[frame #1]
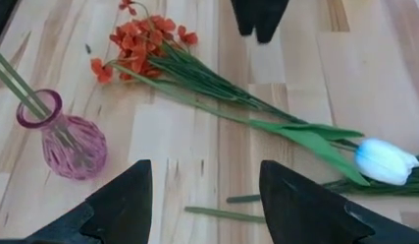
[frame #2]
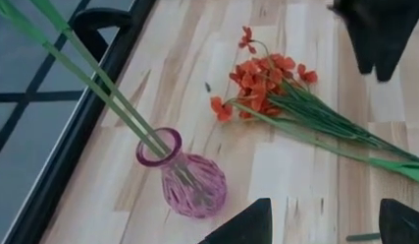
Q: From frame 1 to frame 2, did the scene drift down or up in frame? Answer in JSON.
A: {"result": "down"}
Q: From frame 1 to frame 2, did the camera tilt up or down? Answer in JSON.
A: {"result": "up"}
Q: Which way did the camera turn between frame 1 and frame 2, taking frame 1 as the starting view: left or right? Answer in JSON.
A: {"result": "left"}
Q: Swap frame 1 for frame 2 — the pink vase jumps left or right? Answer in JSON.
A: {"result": "right"}
